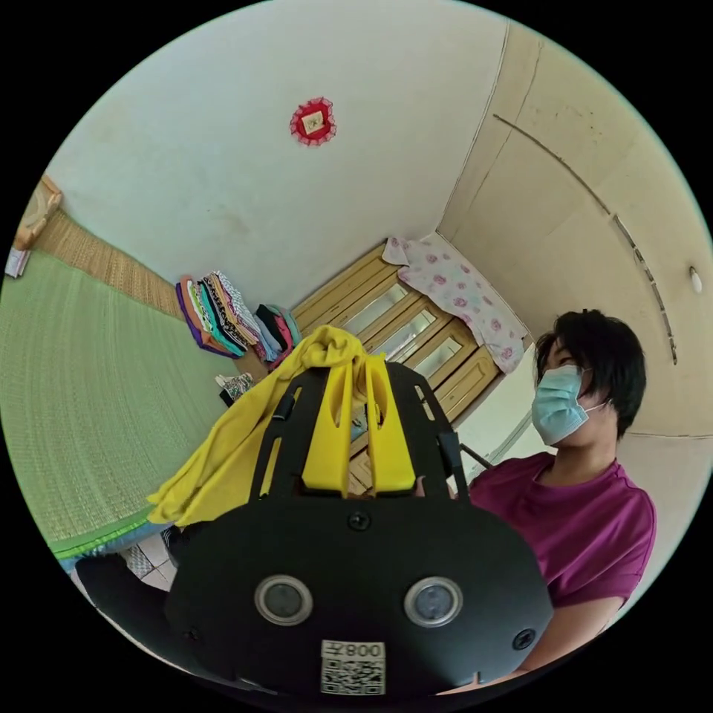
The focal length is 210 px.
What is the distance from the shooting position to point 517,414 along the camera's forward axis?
241.8 centimetres

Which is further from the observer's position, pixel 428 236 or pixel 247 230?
pixel 428 236

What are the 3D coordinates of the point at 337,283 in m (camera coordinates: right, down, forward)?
(-0.267, -1.036, 2.572)

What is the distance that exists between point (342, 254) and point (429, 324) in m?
1.360

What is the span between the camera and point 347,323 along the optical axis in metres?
2.483

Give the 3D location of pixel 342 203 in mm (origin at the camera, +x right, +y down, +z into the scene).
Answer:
(-144, -1478, 1605)

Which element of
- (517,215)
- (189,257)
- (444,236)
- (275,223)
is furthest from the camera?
(444,236)

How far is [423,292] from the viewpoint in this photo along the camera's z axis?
2406mm

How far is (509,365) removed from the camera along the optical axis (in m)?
2.384

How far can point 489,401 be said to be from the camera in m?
2.473

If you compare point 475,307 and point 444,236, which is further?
point 444,236

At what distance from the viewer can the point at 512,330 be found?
2432 mm

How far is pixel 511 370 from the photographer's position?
7.776ft

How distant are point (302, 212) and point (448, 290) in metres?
1.895

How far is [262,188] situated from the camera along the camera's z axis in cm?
101.6

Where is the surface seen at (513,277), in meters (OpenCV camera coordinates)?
(2.221, -1.238, 2.361)

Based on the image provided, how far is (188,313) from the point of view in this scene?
3.432 feet

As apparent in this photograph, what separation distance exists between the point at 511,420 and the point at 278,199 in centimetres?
359.5

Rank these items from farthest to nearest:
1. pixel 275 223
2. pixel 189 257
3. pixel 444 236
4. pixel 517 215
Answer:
pixel 444 236 > pixel 517 215 > pixel 275 223 > pixel 189 257

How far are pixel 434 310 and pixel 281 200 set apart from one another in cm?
204.1

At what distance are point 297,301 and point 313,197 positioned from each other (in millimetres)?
1345

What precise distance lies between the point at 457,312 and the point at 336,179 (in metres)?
1.941

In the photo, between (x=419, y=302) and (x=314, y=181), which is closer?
(x=314, y=181)
